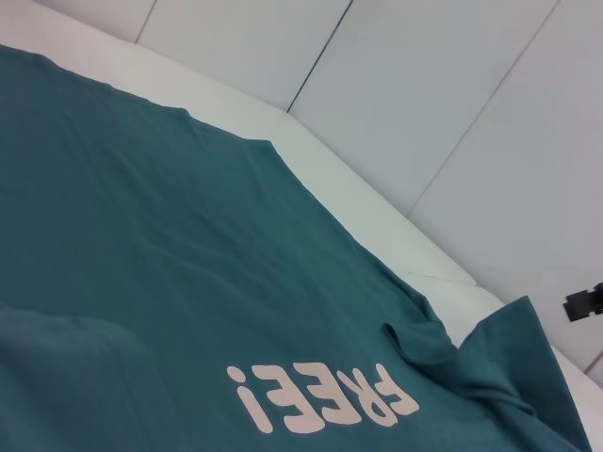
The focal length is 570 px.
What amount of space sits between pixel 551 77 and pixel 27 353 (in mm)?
835

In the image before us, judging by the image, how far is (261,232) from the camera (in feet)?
1.827

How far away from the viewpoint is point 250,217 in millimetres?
572

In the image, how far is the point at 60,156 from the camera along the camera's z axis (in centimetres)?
45.7

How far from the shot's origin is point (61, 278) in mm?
330

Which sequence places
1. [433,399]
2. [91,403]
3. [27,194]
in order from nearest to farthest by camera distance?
[91,403] → [27,194] → [433,399]

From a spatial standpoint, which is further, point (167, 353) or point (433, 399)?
point (433, 399)

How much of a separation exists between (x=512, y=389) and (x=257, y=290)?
247mm

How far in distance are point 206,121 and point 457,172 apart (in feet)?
1.389

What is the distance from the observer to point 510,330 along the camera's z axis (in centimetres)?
53.8

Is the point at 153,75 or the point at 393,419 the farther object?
the point at 153,75

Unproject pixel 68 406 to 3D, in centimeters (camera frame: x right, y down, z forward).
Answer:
(-9.5, 7.4, 24.3)

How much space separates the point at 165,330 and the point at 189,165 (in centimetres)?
29.4

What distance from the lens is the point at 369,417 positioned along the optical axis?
1.273 ft

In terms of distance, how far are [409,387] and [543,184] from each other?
0.524 meters

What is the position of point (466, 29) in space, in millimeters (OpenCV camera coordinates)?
(282, -330, 954)

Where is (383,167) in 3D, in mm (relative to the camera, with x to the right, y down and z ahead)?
(162, -115, 1048)

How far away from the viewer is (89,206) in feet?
1.367

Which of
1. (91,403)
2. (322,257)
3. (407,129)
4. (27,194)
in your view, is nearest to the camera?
(91,403)

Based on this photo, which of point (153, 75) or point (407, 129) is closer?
point (153, 75)

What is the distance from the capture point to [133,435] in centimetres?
25.5

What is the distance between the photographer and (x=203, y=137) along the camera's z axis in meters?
0.711

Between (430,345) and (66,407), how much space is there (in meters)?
0.373
